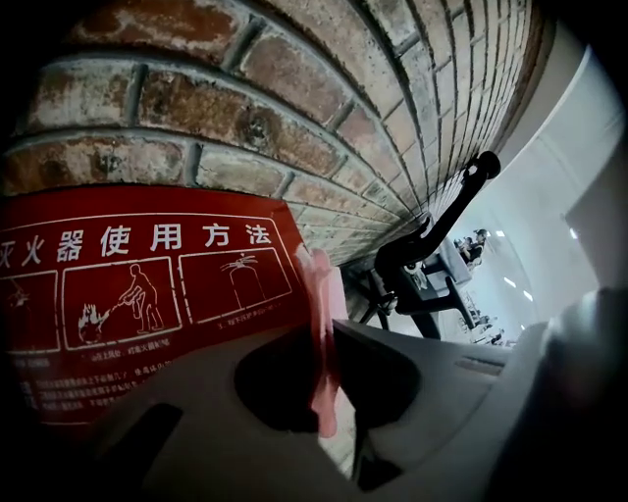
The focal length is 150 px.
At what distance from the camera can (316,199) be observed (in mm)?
263

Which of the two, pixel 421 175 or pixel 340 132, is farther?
pixel 421 175

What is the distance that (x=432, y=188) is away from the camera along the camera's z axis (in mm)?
546

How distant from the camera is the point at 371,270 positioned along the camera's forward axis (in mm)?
1306

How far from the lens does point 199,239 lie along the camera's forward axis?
96mm

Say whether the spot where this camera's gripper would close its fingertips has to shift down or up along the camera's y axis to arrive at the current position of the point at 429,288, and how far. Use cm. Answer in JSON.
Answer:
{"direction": "down", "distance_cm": 21.4}

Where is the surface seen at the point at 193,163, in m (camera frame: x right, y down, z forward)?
(-0.120, -0.085, 0.107)

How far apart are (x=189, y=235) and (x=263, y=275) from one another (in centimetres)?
6.6

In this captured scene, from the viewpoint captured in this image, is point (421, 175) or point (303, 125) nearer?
point (303, 125)

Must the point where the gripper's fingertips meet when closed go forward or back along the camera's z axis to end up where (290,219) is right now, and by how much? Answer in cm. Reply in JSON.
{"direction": "forward", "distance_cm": 7.7}

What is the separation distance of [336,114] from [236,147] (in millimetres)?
115

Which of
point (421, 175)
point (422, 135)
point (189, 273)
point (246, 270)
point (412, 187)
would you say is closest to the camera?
point (189, 273)

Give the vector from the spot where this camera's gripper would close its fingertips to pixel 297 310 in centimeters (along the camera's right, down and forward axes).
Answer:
(-2.5, 0.0, 1.4)

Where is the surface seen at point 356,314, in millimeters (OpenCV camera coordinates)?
(277, 452, 966)

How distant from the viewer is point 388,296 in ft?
2.971

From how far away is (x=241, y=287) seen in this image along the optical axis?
0.335 feet

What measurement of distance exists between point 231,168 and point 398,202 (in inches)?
21.11

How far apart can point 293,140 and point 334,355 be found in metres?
0.207

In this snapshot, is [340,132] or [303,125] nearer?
[303,125]

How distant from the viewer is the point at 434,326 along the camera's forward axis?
546 millimetres

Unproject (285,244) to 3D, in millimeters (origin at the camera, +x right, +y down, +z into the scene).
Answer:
(-34, -5, 156)

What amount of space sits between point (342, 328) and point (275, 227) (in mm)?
121

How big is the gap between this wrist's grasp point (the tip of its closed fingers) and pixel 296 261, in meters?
0.068

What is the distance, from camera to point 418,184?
1.418 feet

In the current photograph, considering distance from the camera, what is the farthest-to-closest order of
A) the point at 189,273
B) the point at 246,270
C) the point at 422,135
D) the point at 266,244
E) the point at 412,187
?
the point at 412,187
the point at 422,135
the point at 266,244
the point at 246,270
the point at 189,273

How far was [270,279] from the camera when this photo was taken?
12.2cm

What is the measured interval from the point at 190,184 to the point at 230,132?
70mm
